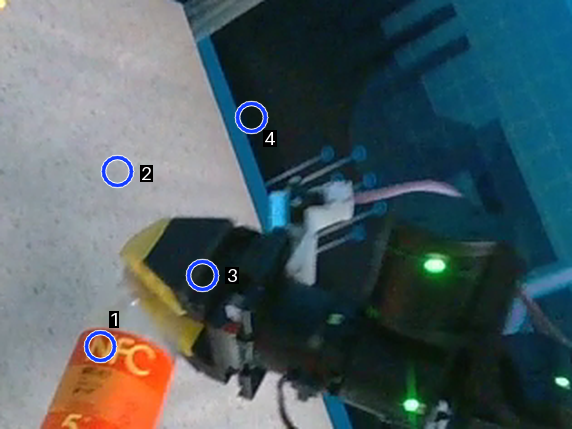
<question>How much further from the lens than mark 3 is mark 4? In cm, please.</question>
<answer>57.5 cm</answer>
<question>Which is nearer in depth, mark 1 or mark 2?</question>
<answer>Mark 1</answer>
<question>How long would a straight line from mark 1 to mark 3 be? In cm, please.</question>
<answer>6.8 cm</answer>
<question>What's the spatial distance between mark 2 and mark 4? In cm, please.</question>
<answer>33.7 cm</answer>
